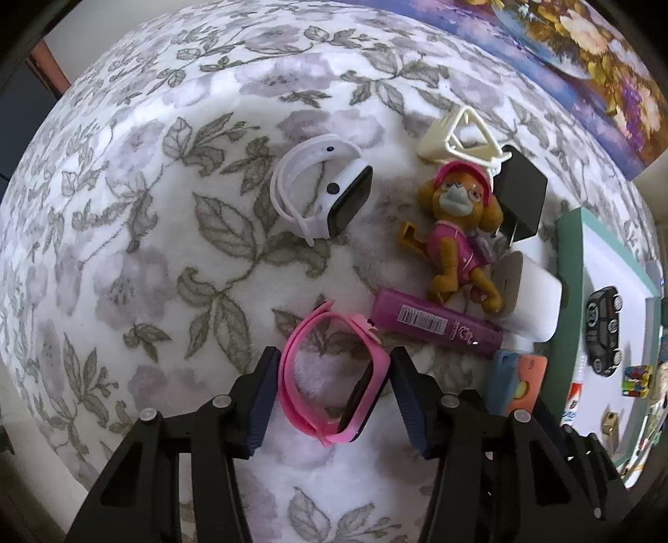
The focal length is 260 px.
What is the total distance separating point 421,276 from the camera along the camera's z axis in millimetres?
134

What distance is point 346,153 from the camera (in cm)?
13.3

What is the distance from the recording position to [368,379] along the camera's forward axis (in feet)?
0.350

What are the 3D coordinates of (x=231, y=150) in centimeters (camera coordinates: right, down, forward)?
(-6.6, -8.8, 14.0)

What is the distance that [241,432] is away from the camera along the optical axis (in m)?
0.067

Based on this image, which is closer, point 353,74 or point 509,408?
point 509,408

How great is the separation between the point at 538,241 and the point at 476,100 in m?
0.135

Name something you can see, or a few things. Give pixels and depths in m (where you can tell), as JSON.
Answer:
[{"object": "white charger", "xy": [530, 300], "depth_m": 0.108}, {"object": "floral cloth", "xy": [167, 259], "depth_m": 0.128}, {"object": "purple tube", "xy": [434, 328], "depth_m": 0.119}, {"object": "white watch", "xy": [321, 192]}, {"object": "black charger", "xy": [522, 196], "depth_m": 0.117}, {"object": "pink watch", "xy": [330, 384], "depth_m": 0.124}]

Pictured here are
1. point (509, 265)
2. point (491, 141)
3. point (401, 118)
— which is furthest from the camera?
point (401, 118)

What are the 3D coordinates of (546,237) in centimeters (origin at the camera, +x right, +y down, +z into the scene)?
(16.3, -3.8, 14.3)

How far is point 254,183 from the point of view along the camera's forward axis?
5.40 inches

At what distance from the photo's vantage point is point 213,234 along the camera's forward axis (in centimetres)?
13.2

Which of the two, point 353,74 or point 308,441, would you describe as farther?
point 353,74

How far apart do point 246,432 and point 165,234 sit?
0.125m

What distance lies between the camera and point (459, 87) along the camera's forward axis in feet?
0.504

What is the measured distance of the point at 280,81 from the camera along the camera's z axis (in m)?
0.152

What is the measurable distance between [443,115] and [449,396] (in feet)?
0.615

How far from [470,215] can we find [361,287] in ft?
0.221
